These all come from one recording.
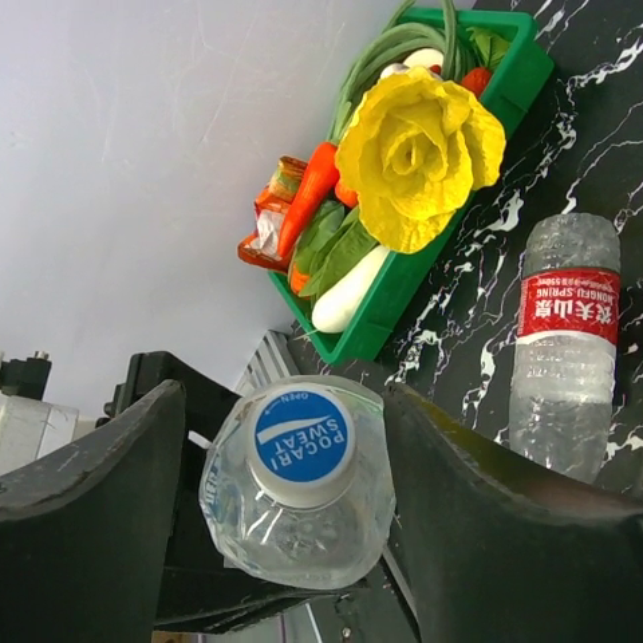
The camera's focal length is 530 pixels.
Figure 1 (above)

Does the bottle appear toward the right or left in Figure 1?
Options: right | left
right
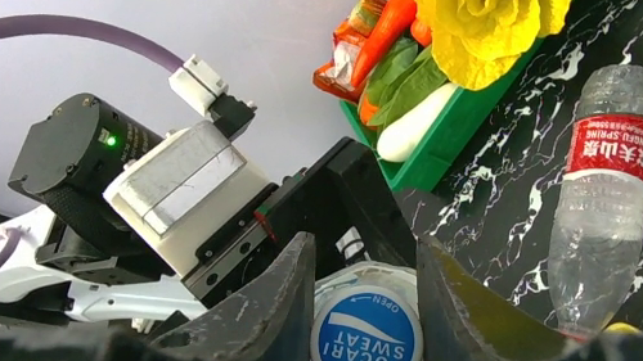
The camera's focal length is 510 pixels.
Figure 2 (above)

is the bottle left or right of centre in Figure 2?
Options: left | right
right
